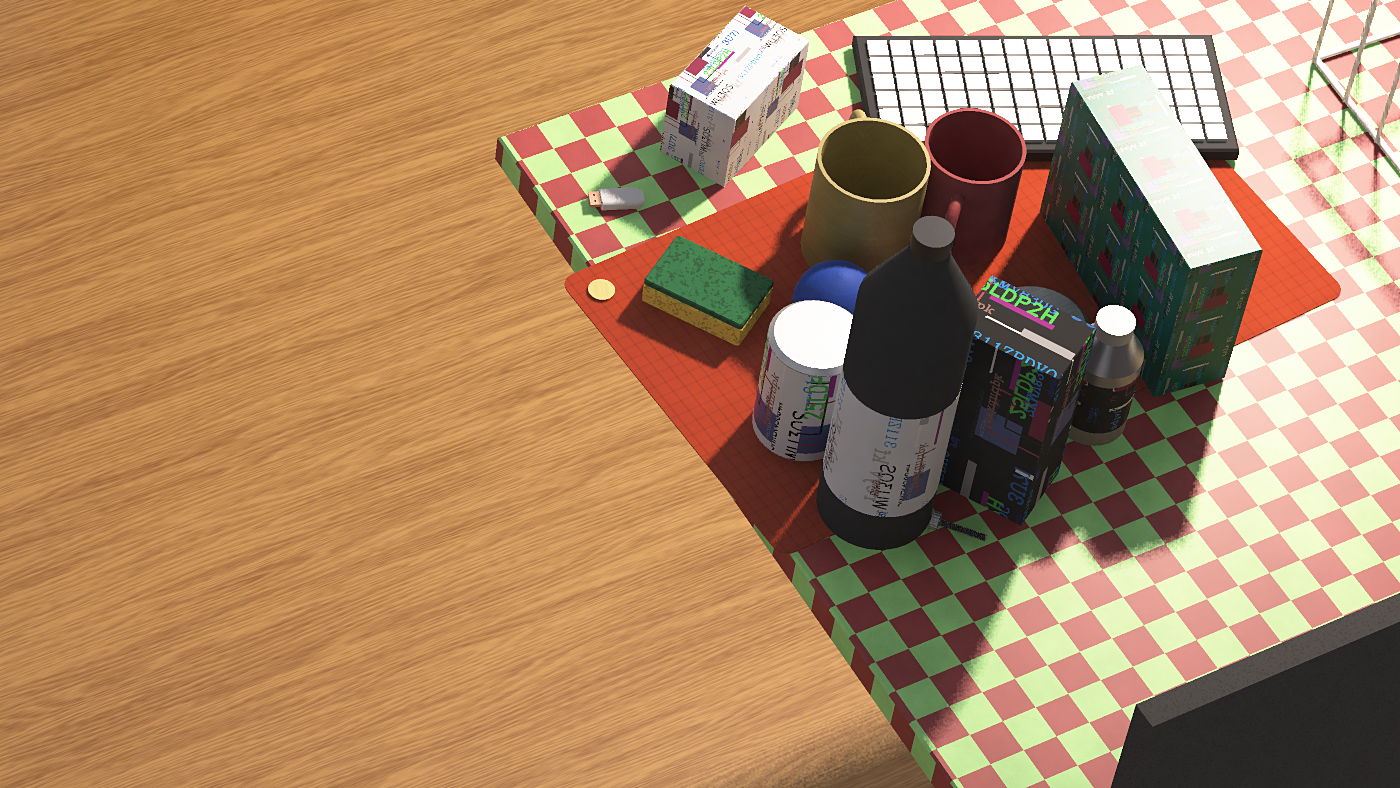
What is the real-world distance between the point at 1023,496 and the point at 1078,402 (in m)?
0.099

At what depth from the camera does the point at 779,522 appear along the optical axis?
3584 mm

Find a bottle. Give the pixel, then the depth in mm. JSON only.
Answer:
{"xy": [898, 393], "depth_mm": 3438}

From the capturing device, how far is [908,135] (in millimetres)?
3712

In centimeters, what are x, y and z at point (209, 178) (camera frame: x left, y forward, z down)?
(51.0, 496.6, -22.4)

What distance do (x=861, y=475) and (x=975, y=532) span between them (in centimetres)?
12.1

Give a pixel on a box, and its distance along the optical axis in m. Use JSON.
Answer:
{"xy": [1150, 227], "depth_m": 3.632}

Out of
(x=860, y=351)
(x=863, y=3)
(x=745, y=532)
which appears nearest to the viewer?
(x=860, y=351)

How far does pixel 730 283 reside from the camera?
3.695 metres

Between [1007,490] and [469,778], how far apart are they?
42.34 inches

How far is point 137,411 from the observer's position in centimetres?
475.9

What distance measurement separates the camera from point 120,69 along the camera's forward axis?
505.0cm

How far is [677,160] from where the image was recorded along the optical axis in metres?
3.807

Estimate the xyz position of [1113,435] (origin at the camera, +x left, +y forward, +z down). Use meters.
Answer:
(-0.317, 3.663, 0.032)

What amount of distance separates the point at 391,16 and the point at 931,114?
140.7 centimetres

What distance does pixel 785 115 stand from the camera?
3.842m

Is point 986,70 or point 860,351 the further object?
point 986,70

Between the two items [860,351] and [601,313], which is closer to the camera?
[860,351]

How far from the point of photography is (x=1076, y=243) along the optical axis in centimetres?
376.3
